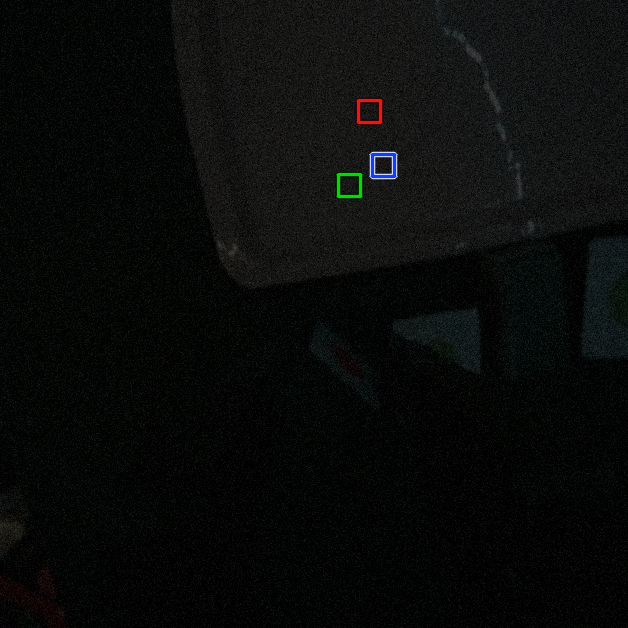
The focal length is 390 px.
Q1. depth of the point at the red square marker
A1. 18.4 cm

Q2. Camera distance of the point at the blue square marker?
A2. 18.5 cm

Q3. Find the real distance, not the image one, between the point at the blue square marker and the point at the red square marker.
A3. 2.0 cm

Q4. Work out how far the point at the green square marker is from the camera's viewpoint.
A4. 18.8 cm

